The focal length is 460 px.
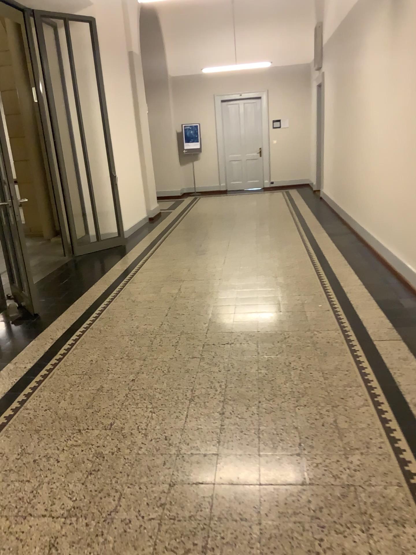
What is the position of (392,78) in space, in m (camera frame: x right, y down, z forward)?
(1.80, -1.88, 4.47)

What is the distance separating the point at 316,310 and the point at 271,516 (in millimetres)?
2247

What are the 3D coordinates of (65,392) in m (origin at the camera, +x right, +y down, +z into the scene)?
(-0.89, 0.76, 2.88)

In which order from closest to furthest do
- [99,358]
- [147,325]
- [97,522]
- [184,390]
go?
[97,522], [184,390], [99,358], [147,325]

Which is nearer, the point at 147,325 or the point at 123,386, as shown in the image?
the point at 123,386

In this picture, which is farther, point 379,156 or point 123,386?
point 379,156

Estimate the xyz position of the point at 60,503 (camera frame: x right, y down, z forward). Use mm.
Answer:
(-635, 1004, 1997)

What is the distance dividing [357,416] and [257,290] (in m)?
2.11

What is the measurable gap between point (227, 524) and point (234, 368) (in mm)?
1266

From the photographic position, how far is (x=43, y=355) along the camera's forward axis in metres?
3.40

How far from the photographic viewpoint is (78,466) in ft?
7.26

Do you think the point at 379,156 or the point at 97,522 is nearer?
the point at 97,522

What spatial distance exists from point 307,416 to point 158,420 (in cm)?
81

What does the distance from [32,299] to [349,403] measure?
3334 mm

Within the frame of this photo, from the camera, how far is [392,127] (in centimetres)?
454

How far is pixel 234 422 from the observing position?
8.07 feet

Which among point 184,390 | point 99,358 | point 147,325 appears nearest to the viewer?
point 184,390

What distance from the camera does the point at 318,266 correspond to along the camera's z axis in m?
4.98

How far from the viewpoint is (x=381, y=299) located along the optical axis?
3990 mm

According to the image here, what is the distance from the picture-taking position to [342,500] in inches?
74.5

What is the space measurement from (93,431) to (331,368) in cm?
150

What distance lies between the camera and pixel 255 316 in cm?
384

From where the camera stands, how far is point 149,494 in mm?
2008
